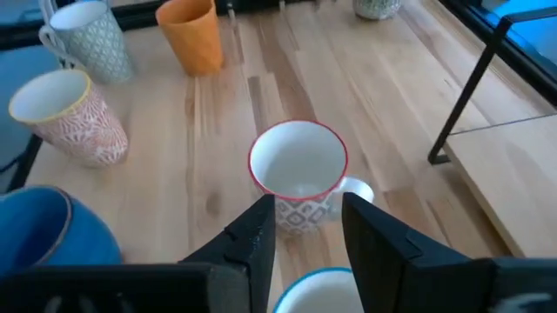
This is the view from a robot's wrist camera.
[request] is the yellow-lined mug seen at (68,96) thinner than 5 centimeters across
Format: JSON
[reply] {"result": false}
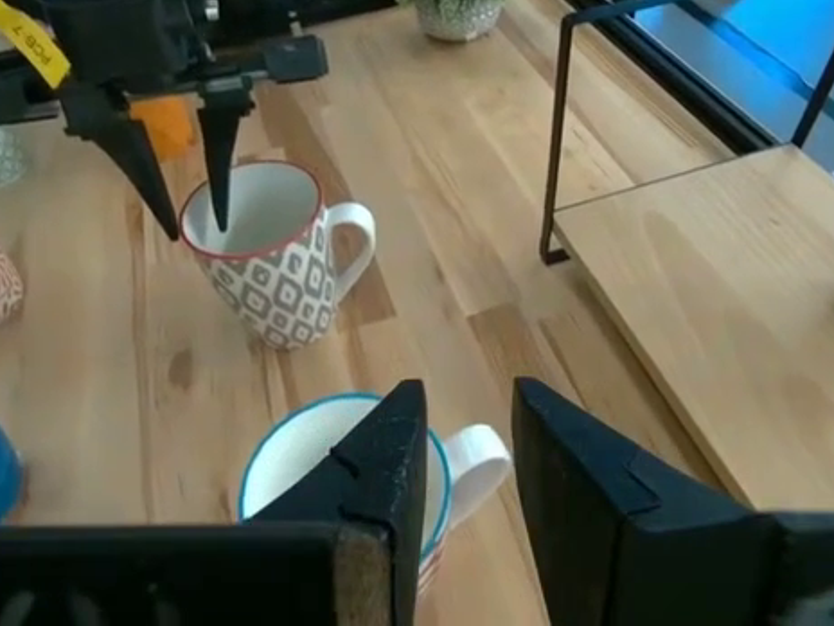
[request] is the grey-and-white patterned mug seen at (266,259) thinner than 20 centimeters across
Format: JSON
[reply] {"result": true}
